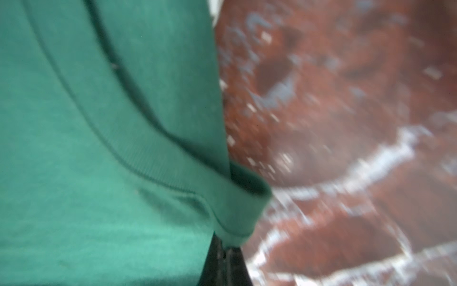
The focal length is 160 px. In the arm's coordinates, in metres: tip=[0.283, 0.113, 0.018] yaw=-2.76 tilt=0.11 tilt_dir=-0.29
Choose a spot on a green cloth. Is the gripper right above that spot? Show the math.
Green cloth: at (81, 151)
Spot straight below the gripper: (222, 222)
Offset right in the picture ≈ -0.066 m
Offset up in the picture ≈ 0.050 m
Picture right, in the arm's axes = (cos(yaw), sin(yaw)) = (cos(-2.76), sin(-2.76)) = (-0.928, -0.372)
Picture up, in the arm's axes = (-sin(yaw), cos(yaw)) = (0.372, -0.928)
Move = offset right × picture right + offset up × picture up = -0.066 × (-0.928, -0.372) + 0.050 × (0.372, -0.928) = (0.080, -0.022) m
Goal = tip + move = (0.283, 0.113) + (0.080, -0.022) = (0.363, 0.091) m
Distance to move = √(0.080² + (-0.022)²) = 0.083 m
Lined up (within 0.02 m)? 0.083 ≥ 0.02, so no
